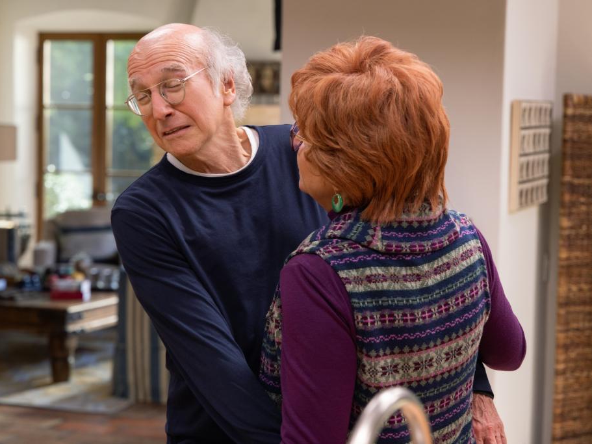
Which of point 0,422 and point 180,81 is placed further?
point 0,422

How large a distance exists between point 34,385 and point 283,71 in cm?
367

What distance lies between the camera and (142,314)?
538 centimetres

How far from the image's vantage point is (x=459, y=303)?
4.24ft

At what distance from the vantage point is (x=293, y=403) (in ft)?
3.97

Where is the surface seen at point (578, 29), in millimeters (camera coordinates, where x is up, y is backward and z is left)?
(837, -3841, -1226)

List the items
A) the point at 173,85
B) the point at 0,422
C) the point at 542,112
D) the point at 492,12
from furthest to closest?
1. the point at 0,422
2. the point at 542,112
3. the point at 492,12
4. the point at 173,85

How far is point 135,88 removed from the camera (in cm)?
162

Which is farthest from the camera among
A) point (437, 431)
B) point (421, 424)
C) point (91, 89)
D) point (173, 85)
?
point (91, 89)

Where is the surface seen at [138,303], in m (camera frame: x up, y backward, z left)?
(-0.50, -5.42, 0.96)

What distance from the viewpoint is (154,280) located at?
4.94ft

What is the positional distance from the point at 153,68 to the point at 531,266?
241cm

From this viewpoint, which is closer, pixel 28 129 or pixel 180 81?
pixel 180 81

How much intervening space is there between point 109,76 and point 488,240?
8068 mm

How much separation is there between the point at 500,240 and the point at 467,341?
1.70 meters

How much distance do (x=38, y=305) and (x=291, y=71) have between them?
11.5 ft

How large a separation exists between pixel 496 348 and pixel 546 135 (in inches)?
89.0

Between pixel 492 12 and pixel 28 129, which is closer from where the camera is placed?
pixel 492 12

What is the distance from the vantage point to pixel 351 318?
1207 mm

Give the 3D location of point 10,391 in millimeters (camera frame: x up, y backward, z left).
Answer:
(-1100, -5784, 1854)

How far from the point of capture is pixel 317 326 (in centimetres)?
118

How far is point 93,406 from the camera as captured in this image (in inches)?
215

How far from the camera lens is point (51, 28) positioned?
10.3m
